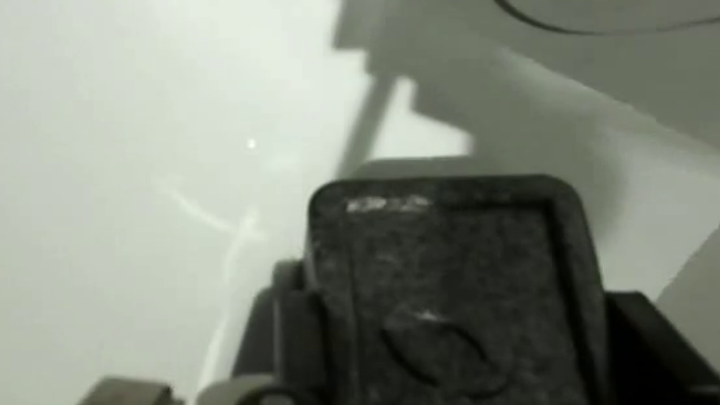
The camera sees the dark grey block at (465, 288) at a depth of 160 millimetres.
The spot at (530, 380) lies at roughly 151 millimetres from the camera.
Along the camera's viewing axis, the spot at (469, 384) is 150 millimetres out.
